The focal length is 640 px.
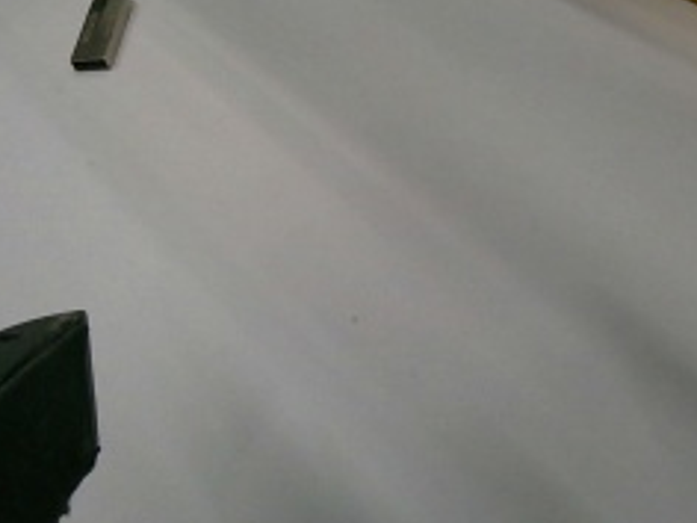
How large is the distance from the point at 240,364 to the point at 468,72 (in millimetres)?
111

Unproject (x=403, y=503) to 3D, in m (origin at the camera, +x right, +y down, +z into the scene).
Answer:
(0.011, 0.049, 0.127)

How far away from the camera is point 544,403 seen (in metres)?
0.136

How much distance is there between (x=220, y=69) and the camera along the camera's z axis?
20.5 centimetres

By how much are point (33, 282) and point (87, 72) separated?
8.1cm

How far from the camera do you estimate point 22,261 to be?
169mm

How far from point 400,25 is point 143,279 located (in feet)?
0.381

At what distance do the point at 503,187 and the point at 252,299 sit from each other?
7.1 centimetres

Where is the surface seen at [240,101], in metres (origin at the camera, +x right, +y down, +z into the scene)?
(-0.033, -0.048, 0.196)

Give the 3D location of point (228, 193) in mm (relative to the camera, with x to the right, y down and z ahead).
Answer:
(-33, -18, 176)

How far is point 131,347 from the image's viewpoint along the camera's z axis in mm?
152

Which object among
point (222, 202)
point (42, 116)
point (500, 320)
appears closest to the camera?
point (500, 320)

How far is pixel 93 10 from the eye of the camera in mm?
223

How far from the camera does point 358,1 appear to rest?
0.218m

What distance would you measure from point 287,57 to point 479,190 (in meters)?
0.079

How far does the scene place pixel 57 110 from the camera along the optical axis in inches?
7.90

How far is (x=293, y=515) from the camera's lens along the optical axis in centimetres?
12.8

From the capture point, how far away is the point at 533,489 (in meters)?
0.127

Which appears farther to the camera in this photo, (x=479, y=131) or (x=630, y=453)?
(x=479, y=131)

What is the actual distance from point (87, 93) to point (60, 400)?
154mm

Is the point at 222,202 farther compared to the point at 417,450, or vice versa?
the point at 222,202

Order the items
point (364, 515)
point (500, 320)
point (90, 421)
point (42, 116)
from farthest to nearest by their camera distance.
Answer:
point (42, 116) → point (500, 320) → point (364, 515) → point (90, 421)

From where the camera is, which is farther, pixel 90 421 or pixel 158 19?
pixel 158 19
